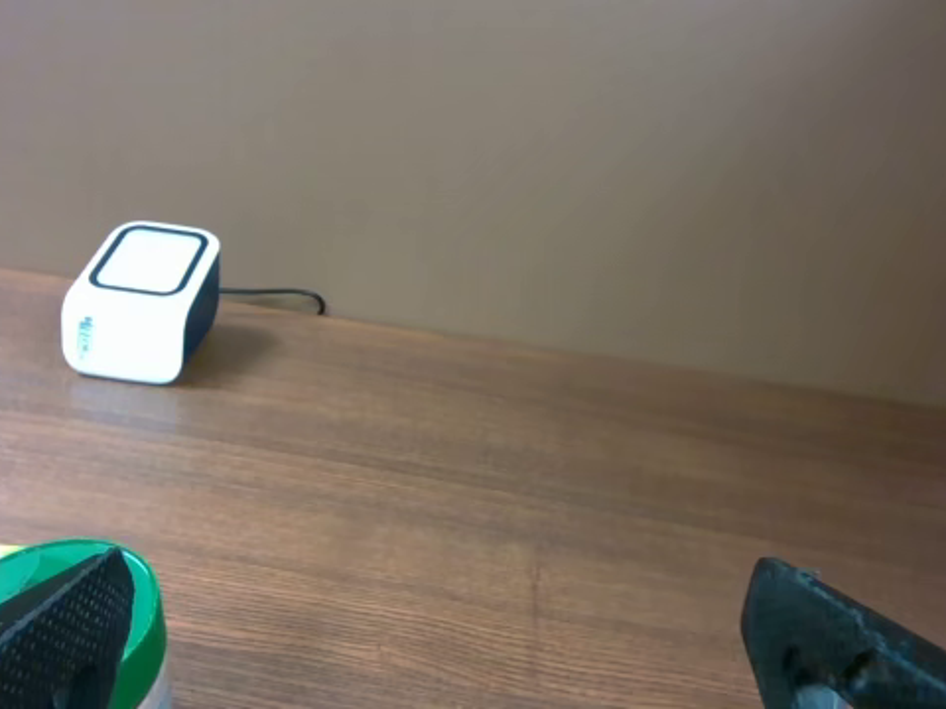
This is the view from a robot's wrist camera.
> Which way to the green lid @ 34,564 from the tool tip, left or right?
left
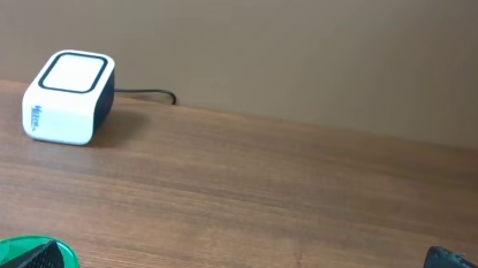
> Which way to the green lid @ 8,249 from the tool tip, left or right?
left
